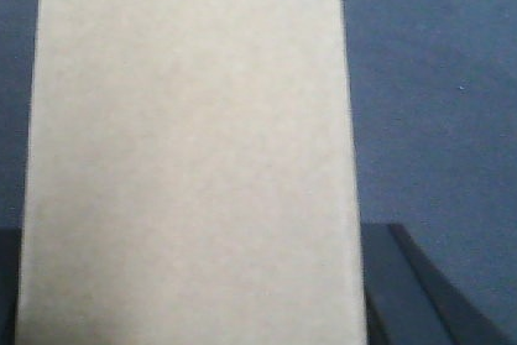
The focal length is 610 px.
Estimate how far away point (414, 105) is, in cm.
51.4
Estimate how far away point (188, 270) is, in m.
0.083
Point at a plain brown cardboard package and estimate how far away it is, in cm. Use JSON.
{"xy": [191, 68], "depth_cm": 9.0}
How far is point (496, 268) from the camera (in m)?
0.427
